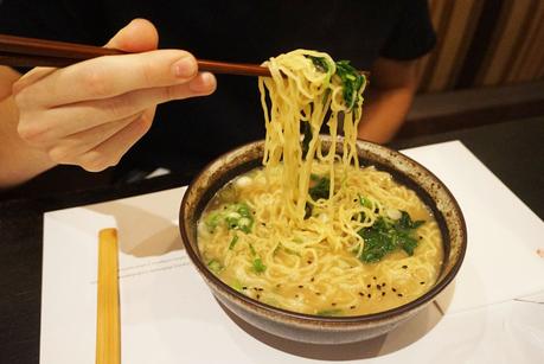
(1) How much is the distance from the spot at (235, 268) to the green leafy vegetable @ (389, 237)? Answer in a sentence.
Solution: The real-world distance between the spot at (235, 268) and the green leafy vegetable @ (389, 237) is approximately 11.5 centimetres.
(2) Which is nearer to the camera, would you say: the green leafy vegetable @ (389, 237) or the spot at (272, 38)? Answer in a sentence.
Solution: Out of the green leafy vegetable @ (389, 237) and the spot at (272, 38), closest to the camera is the green leafy vegetable @ (389, 237).
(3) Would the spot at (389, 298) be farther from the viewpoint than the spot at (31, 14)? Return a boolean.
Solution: False
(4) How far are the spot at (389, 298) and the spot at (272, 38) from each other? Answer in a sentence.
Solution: The distance separating the spot at (389, 298) and the spot at (272, 38) is roughly 29.2 centimetres.
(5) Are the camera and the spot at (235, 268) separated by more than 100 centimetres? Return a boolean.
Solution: False
